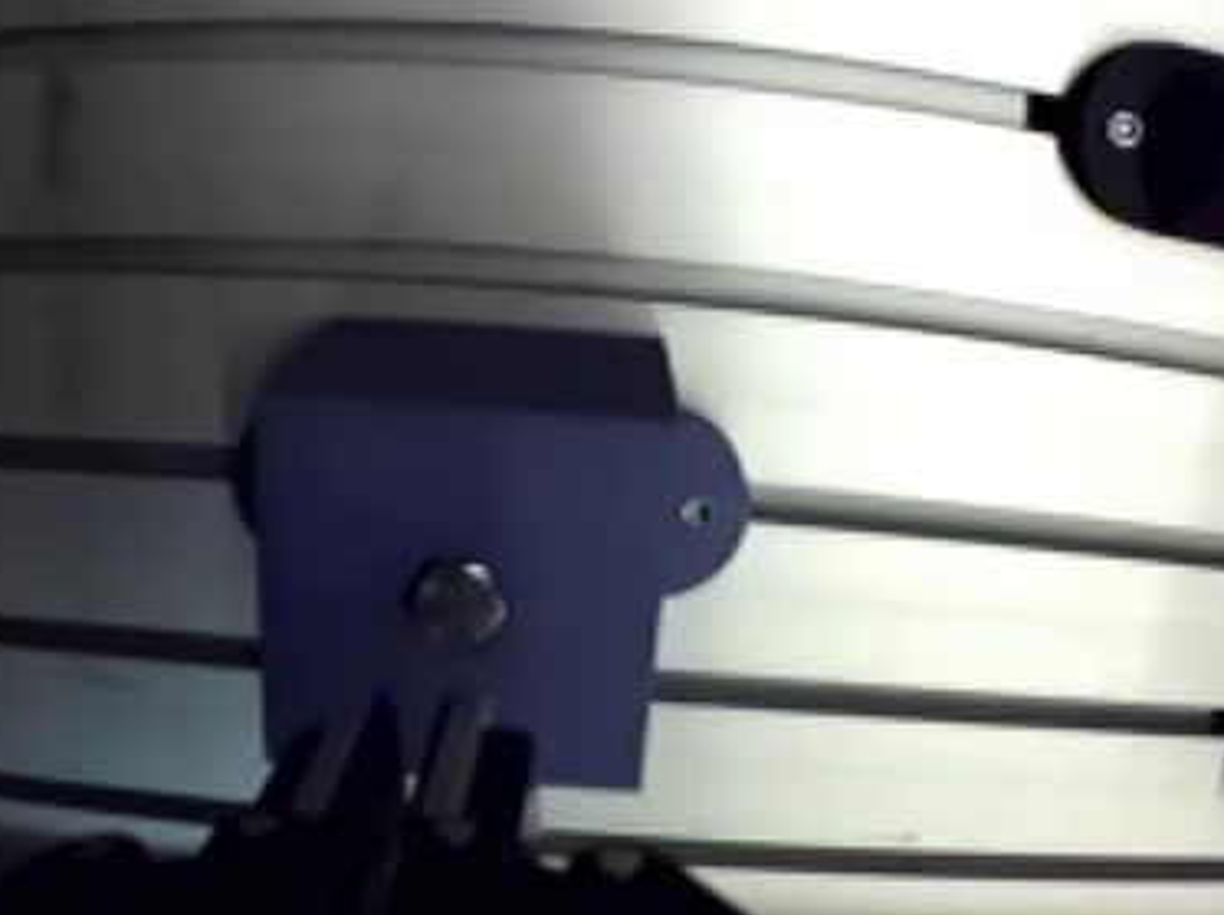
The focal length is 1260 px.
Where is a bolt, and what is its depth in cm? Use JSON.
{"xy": [457, 601], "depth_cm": 22.4}
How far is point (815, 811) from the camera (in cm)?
33.1
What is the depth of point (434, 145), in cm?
25.7
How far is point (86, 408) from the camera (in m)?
0.28
